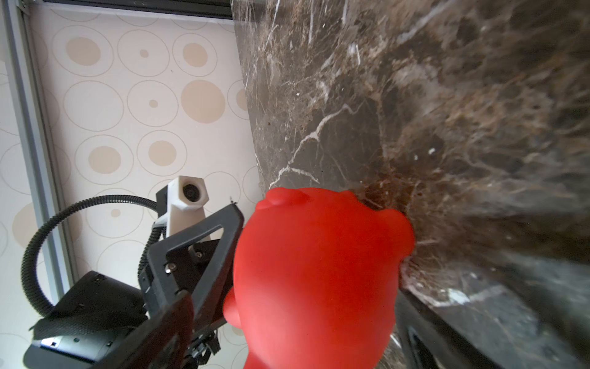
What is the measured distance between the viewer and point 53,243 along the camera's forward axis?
40.6cm

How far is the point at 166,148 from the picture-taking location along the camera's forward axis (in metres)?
0.503

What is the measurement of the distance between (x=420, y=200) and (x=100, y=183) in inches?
23.84

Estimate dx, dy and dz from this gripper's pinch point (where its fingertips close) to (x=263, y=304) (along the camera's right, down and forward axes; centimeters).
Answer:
(-1.5, 0.2, 0.2)

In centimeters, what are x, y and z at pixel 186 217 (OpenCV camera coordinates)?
(-11.0, 3.2, 21.0)

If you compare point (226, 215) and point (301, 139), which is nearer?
point (226, 215)

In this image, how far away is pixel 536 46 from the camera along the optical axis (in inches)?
2.67

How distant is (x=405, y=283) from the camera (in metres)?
0.134

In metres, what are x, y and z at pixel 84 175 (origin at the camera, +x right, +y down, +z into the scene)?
(-0.454, -0.016, 0.447)

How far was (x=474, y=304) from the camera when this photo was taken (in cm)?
9.8

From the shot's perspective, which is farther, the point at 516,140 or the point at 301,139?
the point at 301,139

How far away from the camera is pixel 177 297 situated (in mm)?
87

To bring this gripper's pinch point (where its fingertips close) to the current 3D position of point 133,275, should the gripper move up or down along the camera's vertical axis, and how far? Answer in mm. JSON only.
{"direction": "down", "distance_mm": 147}

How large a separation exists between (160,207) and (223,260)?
0.407 ft

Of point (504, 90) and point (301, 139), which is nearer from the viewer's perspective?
point (504, 90)

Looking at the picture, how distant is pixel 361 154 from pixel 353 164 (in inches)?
0.46

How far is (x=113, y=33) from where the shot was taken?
0.470 metres

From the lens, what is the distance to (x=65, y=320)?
16.2 centimetres

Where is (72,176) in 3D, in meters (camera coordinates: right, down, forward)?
(-0.473, -0.014, 0.439)

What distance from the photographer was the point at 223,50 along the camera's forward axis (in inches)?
21.85

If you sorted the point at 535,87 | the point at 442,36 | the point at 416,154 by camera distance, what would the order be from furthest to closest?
the point at 416,154 > the point at 442,36 > the point at 535,87

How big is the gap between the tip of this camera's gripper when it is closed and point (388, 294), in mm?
49

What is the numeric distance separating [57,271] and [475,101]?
662mm

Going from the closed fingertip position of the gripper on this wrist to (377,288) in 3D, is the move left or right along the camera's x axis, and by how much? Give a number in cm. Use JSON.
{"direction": "right", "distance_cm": 4.1}

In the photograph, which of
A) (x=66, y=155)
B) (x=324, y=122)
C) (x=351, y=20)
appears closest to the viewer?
(x=351, y=20)

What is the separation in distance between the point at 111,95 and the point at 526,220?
66.5 centimetres
